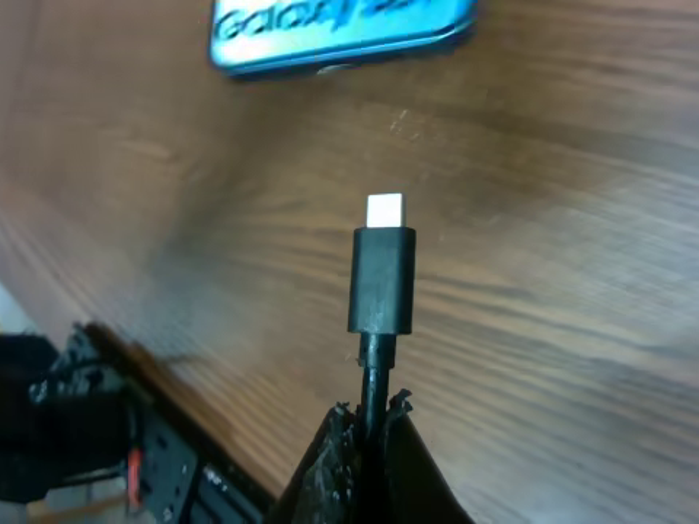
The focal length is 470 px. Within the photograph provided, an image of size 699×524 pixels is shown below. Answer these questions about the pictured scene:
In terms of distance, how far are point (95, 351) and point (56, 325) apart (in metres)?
0.162

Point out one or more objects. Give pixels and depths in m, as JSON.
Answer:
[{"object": "phone", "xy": [341, 29], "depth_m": 0.115}, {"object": "connector", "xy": [385, 277], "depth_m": 0.089}]

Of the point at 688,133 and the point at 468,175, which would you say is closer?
the point at 688,133

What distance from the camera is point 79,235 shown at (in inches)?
22.47

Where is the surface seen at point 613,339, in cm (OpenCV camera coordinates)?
(12.9, 3.8, 22.1)

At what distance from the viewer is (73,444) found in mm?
354

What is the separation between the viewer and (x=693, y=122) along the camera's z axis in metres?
0.210

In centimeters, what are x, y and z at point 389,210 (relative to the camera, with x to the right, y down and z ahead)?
(0.8, -1.0, 9.1)

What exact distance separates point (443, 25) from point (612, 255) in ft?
0.558

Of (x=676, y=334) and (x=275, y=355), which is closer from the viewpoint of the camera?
(x=676, y=334)

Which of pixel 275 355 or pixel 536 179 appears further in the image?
pixel 275 355

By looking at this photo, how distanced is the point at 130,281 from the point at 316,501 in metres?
0.483

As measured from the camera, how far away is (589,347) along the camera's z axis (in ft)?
0.747

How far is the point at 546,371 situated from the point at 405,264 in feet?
0.604

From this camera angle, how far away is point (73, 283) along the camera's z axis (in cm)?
56.6

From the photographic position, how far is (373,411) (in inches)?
3.36

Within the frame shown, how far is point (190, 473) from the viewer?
358 mm

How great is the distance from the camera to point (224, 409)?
384mm
